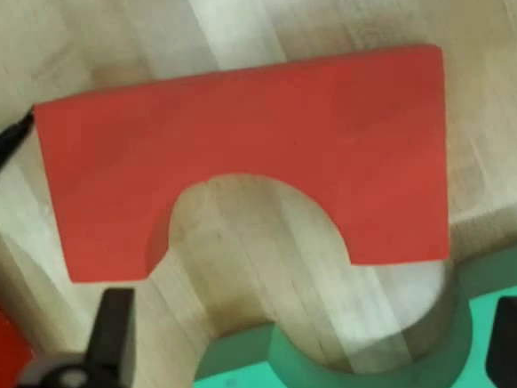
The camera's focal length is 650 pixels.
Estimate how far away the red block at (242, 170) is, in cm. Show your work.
Actual size: about 15.1 cm
Endpoints: (49, 189), (445, 151)
Size in the image = sqrt((445 - 49)^2 + (189 - 151)^2) = 398 px
Distance from the camera = focal length * actual size / size in the image = 650 * 15.1 / 398 = 24.7 cm
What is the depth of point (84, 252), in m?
0.272
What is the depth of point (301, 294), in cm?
29.3
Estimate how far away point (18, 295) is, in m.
0.330
